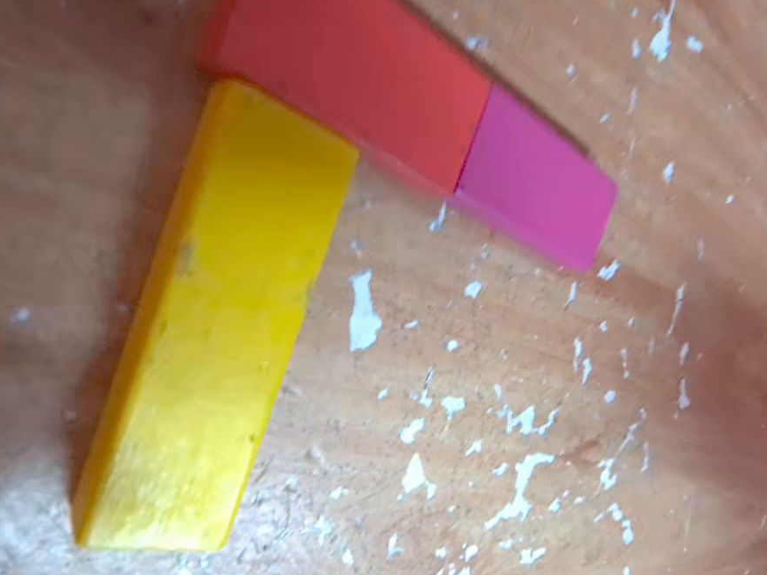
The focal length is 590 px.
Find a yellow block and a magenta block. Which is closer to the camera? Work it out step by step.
Yellow block: at (213, 320), depth: about 11.9 cm
Magenta block: at (530, 193), depth: about 16.2 cm
Compare the depths: 11.9 < 16.2
Closer to the camera: yellow block
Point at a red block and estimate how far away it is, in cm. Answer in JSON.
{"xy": [349, 66], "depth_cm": 12.3}
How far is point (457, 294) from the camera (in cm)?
17.4
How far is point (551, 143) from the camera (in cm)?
16.2
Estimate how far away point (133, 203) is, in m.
0.12
